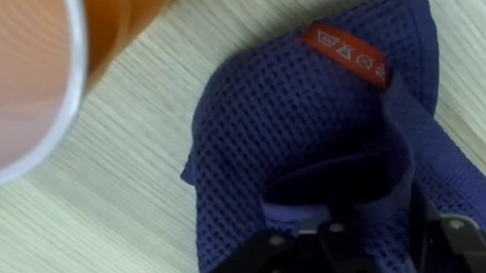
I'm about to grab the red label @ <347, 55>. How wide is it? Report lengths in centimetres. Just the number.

1.2

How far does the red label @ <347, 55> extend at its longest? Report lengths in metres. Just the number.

0.037

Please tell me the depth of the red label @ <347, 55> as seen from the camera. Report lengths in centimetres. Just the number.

16.5

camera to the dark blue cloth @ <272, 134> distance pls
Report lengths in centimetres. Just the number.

18.1

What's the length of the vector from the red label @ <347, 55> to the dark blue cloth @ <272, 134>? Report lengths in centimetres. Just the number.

4.6

